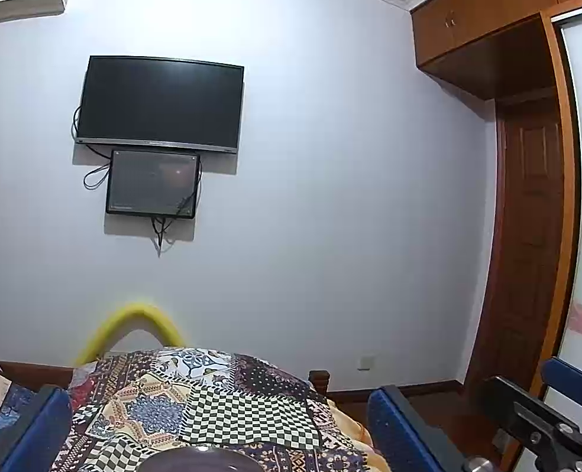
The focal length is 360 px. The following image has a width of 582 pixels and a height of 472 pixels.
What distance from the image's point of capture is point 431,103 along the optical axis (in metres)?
2.059

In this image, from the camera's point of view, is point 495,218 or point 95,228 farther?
point 495,218

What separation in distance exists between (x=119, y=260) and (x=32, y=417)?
1.600m

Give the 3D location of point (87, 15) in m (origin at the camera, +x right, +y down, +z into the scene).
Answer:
(-0.934, -1.174, 1.381)

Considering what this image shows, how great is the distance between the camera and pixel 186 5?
5.069 feet

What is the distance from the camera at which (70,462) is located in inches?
15.03

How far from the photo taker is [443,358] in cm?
223.1

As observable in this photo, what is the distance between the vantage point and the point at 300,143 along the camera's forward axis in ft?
5.822

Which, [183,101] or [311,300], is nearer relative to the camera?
[183,101]

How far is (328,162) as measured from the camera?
6.005 ft

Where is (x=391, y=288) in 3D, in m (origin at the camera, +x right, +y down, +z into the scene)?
(0.578, 0.283, 2.011)

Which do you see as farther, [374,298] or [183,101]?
[374,298]

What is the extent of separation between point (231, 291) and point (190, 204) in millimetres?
462

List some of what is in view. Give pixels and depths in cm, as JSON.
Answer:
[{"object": "patchwork-covered table", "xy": [250, 419], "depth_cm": 66.5}]

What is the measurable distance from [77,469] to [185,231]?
1.300 m

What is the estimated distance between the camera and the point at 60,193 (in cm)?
139.9

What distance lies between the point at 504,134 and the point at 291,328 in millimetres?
1881

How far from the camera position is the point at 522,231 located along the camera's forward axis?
6.286 feet
